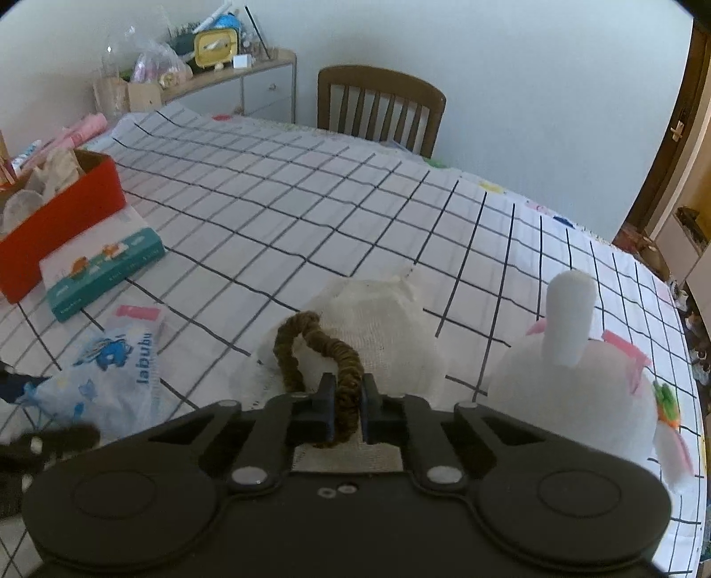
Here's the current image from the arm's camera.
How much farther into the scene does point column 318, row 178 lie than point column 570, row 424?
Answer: It's 24.4 centimetres farther away.
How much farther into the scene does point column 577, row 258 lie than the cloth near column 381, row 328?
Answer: It's 12.5 centimetres farther away.
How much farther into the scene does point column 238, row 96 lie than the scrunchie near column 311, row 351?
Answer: It's 60.4 centimetres farther away.
